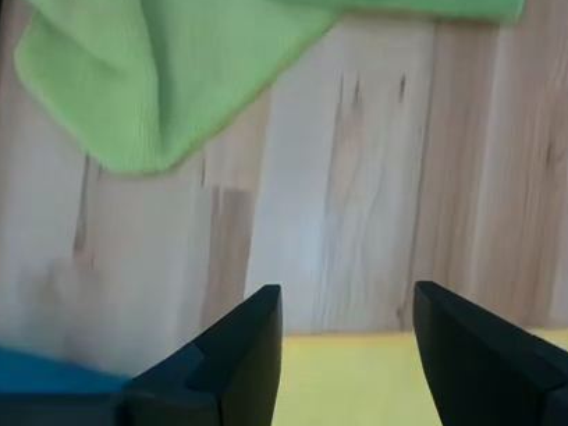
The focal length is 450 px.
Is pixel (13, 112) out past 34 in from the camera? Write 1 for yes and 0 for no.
0
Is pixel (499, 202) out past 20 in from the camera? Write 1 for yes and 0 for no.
0
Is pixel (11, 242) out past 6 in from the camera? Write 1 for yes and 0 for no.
1
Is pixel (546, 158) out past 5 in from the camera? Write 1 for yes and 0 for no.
1
